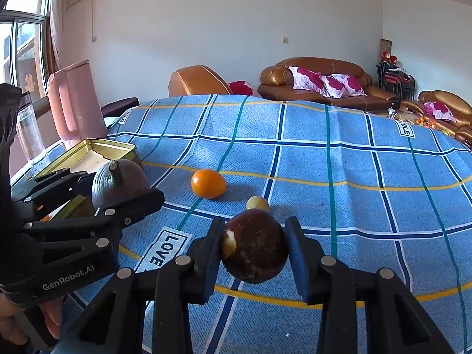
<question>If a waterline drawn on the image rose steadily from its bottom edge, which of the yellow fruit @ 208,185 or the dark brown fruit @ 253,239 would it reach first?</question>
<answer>The dark brown fruit.</answer>
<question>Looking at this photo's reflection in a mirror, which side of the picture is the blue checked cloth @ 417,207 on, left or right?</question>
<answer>Left.</answer>
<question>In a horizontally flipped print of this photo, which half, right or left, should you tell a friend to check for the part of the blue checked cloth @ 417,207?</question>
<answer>Left.</answer>
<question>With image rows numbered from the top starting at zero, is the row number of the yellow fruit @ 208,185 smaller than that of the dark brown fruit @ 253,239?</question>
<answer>Yes.</answer>
